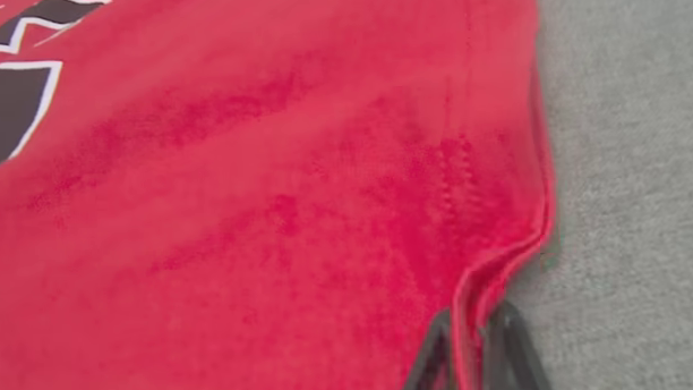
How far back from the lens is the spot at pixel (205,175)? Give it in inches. 5 in.
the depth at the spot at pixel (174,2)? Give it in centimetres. 18 cm.
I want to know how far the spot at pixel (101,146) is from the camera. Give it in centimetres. 15 cm.
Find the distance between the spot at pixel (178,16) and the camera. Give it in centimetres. 17 cm.
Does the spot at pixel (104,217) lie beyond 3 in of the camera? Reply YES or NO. YES.
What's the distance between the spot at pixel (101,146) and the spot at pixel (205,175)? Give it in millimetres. 34 mm.
